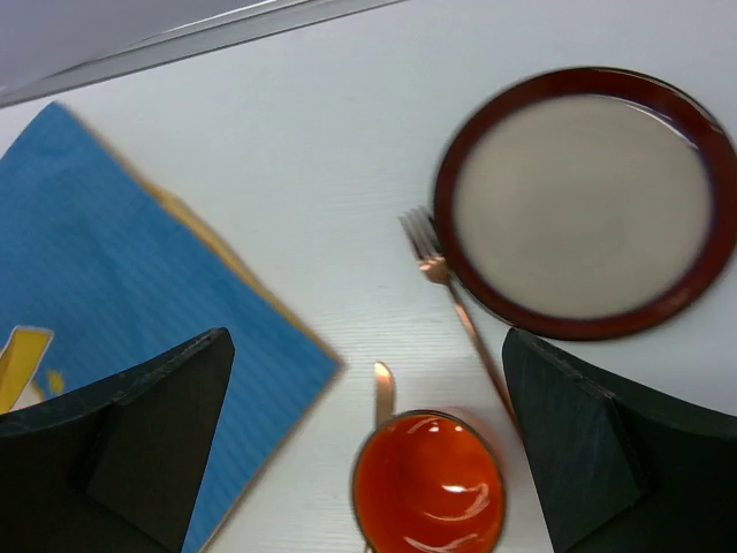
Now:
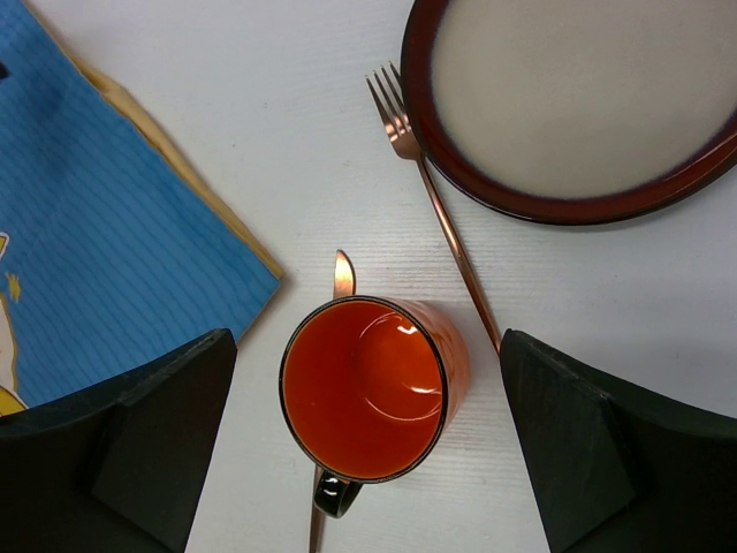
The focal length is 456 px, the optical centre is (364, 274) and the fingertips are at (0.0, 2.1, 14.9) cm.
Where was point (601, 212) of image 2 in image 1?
[605, 329]
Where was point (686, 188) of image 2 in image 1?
[674, 310]
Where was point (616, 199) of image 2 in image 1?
[616, 319]
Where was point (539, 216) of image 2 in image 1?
[555, 334]
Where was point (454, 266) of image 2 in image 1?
[484, 376]
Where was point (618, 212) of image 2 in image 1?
[619, 329]
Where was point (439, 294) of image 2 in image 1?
[472, 400]
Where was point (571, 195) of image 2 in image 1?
[578, 315]
